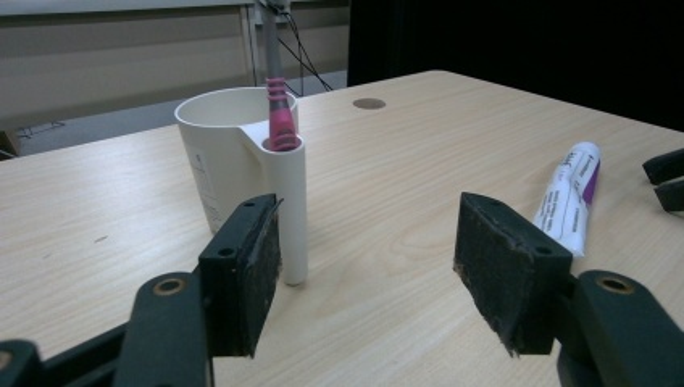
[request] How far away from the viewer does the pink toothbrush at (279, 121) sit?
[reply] Its depth is about 15.6 centimeters.
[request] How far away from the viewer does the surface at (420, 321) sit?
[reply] Its depth is about 19.9 centimeters.
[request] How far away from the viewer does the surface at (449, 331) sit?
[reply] Its depth is about 19.4 centimeters.
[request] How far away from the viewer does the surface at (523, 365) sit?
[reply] Its depth is about 17.8 centimeters.
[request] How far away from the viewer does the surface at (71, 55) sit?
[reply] Its depth is about 132.0 centimeters.
